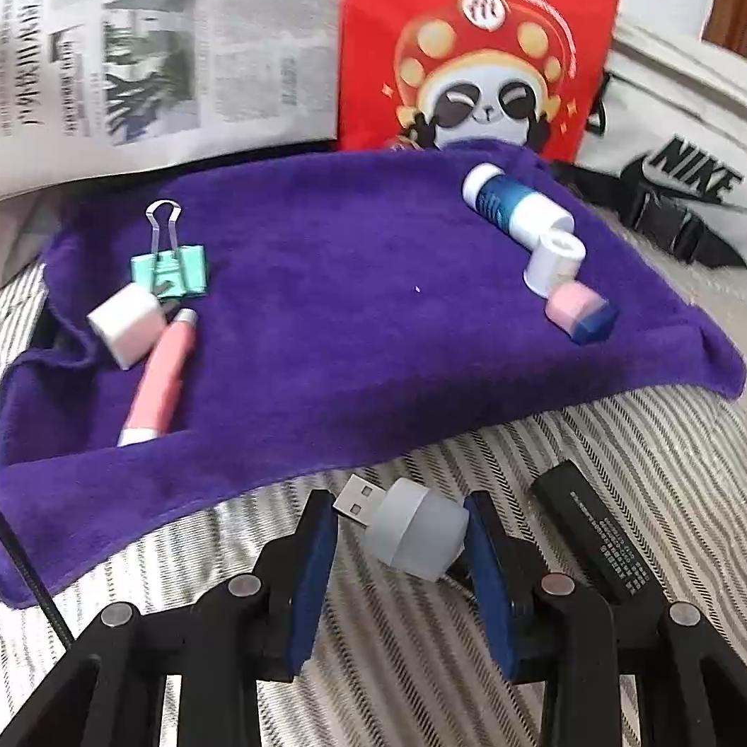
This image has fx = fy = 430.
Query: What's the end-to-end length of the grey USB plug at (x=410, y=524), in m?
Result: Approx. 0.036 m.
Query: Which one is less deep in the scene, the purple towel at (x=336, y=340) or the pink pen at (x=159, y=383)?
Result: The pink pen.
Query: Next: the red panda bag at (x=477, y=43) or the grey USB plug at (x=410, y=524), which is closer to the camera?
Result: The grey USB plug.
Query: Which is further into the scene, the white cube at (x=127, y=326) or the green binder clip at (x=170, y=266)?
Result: The green binder clip.
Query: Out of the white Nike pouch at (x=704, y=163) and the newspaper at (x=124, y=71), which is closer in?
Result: The newspaper.
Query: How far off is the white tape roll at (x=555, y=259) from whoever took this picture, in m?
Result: Approx. 0.220 m.
